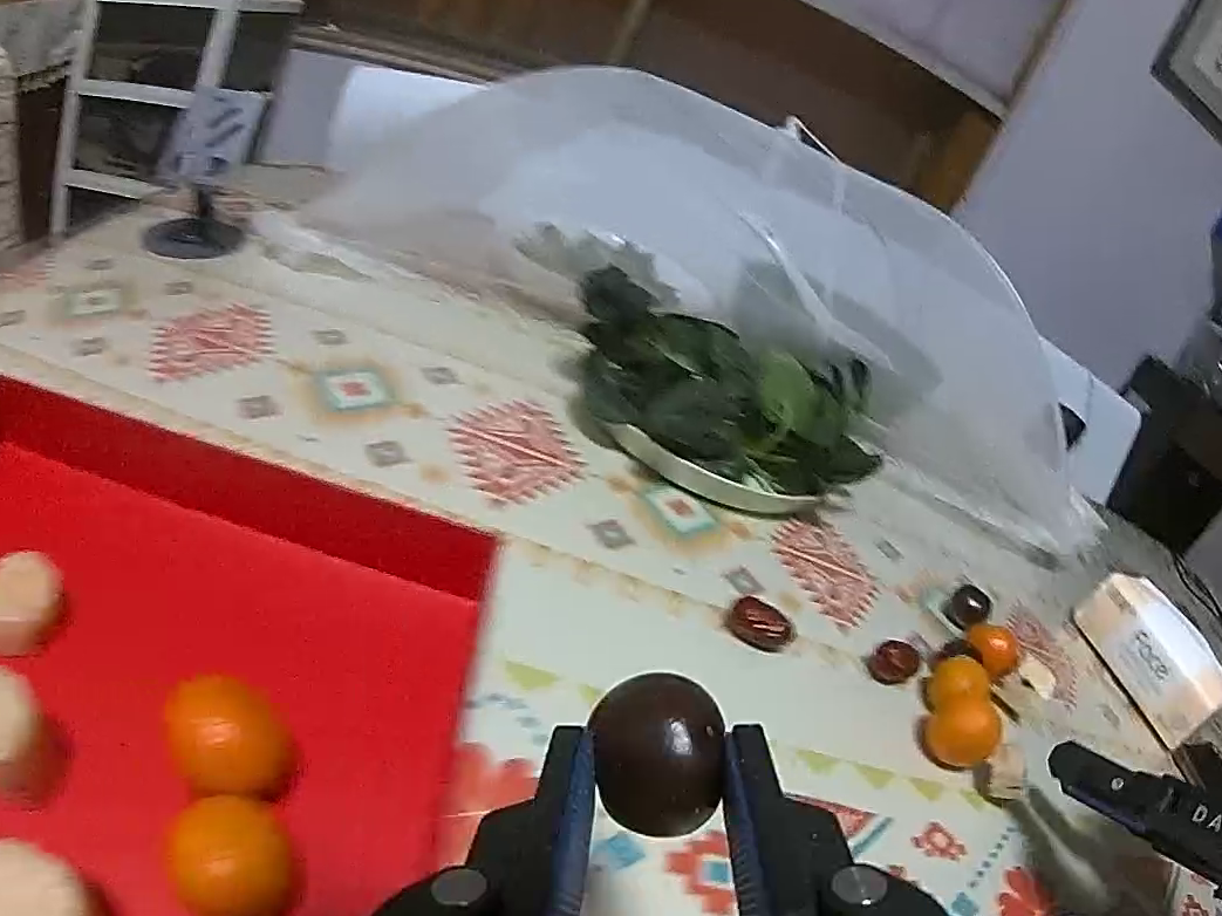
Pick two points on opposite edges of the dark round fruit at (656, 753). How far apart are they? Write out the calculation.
Physical span ≈ 2.9 cm
Opposite edges: (655, 672), (658, 838)
Span in pixels = √((658 - 655)² + (838 - 672)²) = 166 px
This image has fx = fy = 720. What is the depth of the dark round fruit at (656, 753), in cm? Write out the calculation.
Distance = focal length × physical span / span in pixels = 720 × 2.9 / 166 = 12.6 cm
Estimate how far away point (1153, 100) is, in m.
1.075
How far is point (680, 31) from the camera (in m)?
1.196
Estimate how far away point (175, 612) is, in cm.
20.3
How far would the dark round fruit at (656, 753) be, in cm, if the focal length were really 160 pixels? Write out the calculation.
Distance = focal length × physical span / span in pixels = 160 × 2.9 / 166 = 2.8 cm
